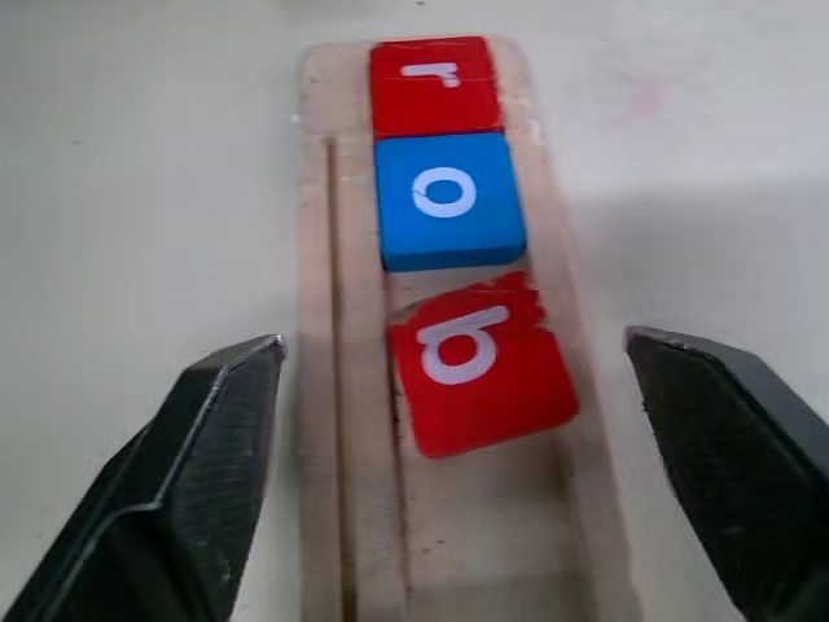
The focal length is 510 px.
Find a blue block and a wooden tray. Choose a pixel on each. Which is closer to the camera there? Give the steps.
Blue block: at (447, 193), depth ≈ 12.3 cm
Wooden tray: at (505, 531), depth ≈ 10.3 cm
Compare the depths: 10.3 < 12.3
Answer: wooden tray
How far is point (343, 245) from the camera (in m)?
0.127
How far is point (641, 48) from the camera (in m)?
0.157
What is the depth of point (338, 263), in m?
0.125
